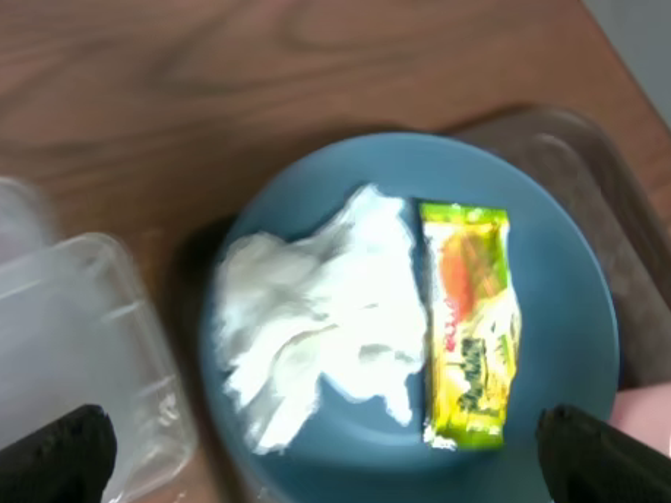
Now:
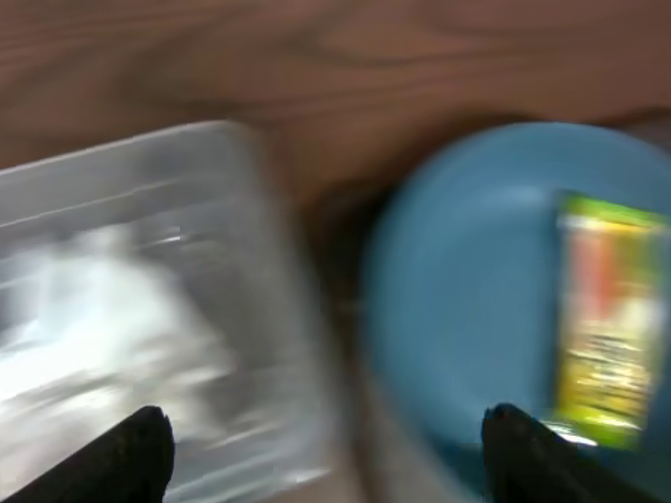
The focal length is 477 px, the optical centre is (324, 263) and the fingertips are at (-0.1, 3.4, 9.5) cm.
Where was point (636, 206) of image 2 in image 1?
[479, 204]
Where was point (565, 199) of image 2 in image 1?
[416, 207]
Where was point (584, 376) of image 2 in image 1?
[452, 382]
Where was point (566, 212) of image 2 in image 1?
[421, 222]
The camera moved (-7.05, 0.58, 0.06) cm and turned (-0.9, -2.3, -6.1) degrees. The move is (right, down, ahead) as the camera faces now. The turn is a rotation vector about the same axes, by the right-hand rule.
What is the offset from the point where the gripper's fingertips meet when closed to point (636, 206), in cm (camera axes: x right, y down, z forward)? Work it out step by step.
In image 1: (479, 204)
Lens distortion: small
Without the rotation = (479, 204) rotated by (0.9, 2.3, 6.1) degrees = (507, 214)
Parallax in x = 507 - 636 = -129 px
Pixels from centre = 507 - 324 = 183 px
Depth = (focal length * move right - pixels from centre * move ahead) / parallax = (477 * (-7.05) - 183 * 0.06) / (-129) = (-3362.85 - 10.98) / (-129) = -3373.83 / (-129) = 26.2 cm
Right of the camera ≈ 17.4 cm
Down from the camera ≈ -3.1 cm
Offset = (right, down, depth) - fingertips = (17.4, -3.1, 26.2) - (-0.1, 3.4, 9.5) = (17.5, -6.5, 16.7) cm
Between the fingers? no
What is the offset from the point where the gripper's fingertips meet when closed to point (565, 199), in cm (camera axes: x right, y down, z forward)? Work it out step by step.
In image 1: (416, 207)
Lens distortion: small
Without the rotation = (416, 207) rotated by (0.9, 2.3, 6.1) degrees = (442, 210)
Parallax in x = 442 - 565 = -123 px
Pixels from centre = 442 - 324 = 118 px
Depth = (focal length * move right - pixels from centre * move ahead) / parallax = (477 * (-7.05) - 118 * 0.06) / (-123) = (-3362.85 - 7.08) / (-123) = -3369.93 / (-123) = 27.4 cm
Right of the camera = (x - centre x) * depth / focal length = (565 - 324) * 27.4 / 477 = 13.8 cm
Down from the camera = (y - centre y) * depth / focal length = (199 - 263) * 27.4 / 477 = -3.7 cm
Offset = (right, down, depth) - fingertips = (13.8, -3.7, 27.4) - (-0.1, 3.4, 9.5) = (13.9, -7.1, 17.9) cm
Between the fingers? no
